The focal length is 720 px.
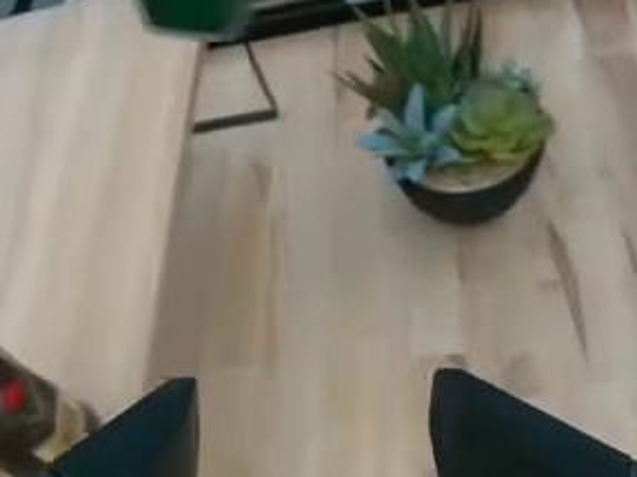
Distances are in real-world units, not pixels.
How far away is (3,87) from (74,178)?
0.120 m

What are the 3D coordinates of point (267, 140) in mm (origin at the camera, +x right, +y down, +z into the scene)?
(-44, -79, 596)

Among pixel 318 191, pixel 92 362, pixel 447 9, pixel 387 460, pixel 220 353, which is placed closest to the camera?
pixel 92 362

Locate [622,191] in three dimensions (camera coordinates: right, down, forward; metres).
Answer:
(0.198, -0.030, 0.492)

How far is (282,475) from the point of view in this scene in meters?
0.435

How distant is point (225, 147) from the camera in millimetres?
604

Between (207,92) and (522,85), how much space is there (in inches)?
11.08

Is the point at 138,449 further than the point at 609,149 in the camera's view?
No

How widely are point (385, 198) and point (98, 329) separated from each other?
256 millimetres

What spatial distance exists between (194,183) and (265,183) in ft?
0.207

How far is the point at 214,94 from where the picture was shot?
64.2cm

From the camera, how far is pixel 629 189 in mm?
492

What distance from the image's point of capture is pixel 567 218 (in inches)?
19.34

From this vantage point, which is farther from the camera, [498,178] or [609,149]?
[609,149]

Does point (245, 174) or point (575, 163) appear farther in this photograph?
point (245, 174)

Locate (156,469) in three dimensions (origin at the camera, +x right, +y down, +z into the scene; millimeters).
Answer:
(-18, 25, 76)

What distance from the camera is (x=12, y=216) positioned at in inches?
16.06

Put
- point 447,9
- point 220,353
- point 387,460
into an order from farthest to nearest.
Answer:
point 447,9 → point 220,353 → point 387,460

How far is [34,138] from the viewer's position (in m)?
0.442

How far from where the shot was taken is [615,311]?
1.469 feet

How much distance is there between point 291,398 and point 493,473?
388mm

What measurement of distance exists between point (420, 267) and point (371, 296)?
0.126ft

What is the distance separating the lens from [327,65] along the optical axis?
2.060 ft
